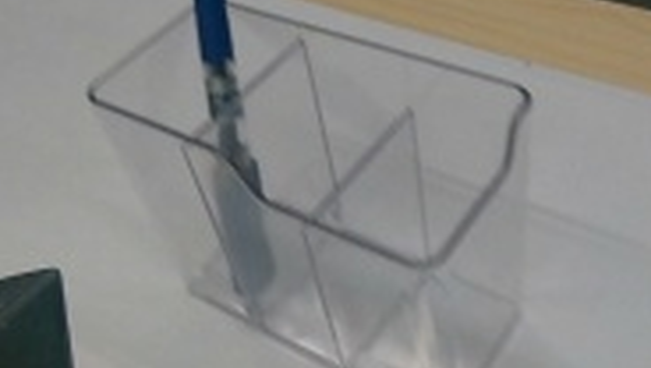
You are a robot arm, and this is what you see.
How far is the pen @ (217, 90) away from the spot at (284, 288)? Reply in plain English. The estimated distance from the spot at (284, 288) to the pen @ (217, 90) is 7.3 cm.
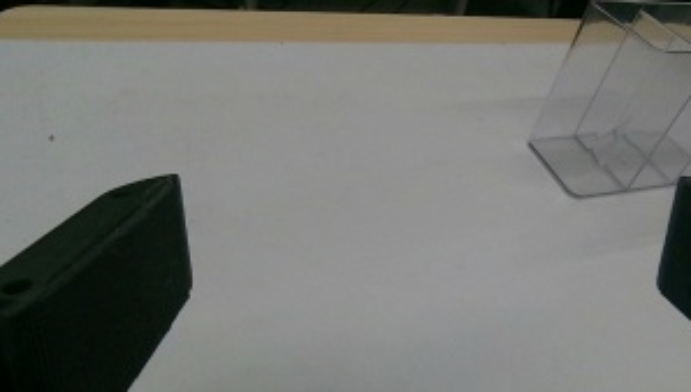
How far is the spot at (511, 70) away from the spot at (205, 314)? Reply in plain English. The estimated distance from the spot at (205, 314) to the spot at (511, 70) is 32.2 cm.
